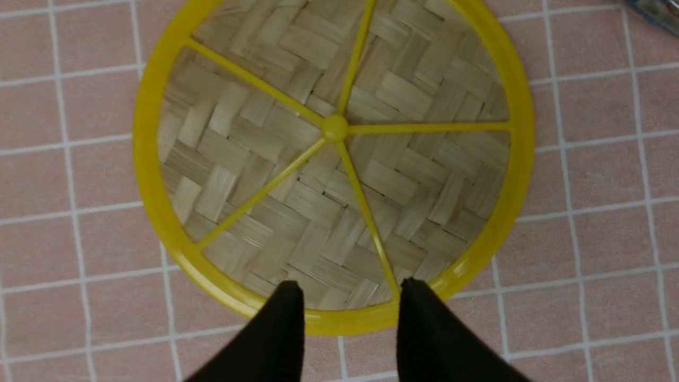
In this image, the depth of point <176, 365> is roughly 10.7 inches.
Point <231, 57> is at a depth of 10.0 inches.
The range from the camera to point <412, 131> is 9.8 inches.
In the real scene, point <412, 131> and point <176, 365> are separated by 7.3 inches, point to point.
